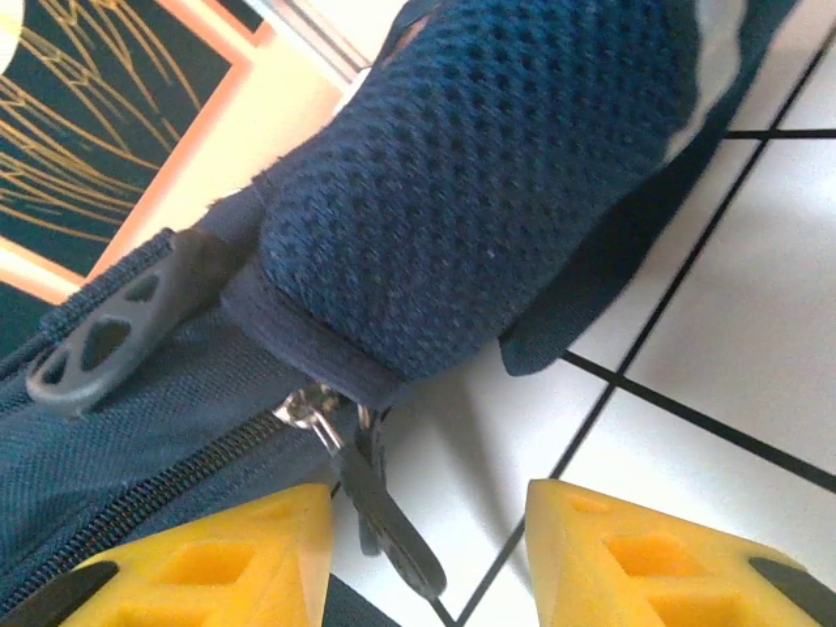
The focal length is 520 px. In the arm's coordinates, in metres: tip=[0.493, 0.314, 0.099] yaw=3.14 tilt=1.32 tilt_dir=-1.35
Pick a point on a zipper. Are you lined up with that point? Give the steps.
Zipper: pixel (135, 506)
Where the gripper would land if lowered straight down: (429, 509)
Gap right in the picture ≈ -0.040 m
Gap up in the picture ≈ 0.001 m
Picture right, in the arm's axes = (cos(yaw), sin(yaw)) = (cos(3.14), sin(3.14)) = (-1.000, 0.002)
Picture up, in the arm's axes = (-sin(yaw), cos(yaw)) = (-0.002, -1.000)
Move = gap right × picture right + gap up × picture up = -0.040 × (-1.000, 0.002) + 0.001 × (-0.002, -1.000) = (0.040, -0.001) m
Target = tip + move = (0.493, 0.314) + (0.040, -0.001) = (0.533, 0.313) m
Distance to move = √(0.040² + (-0.001)²) = 0.040 m
Lined up (within 0.02 m)? 0.040 ≥ 0.02, so no
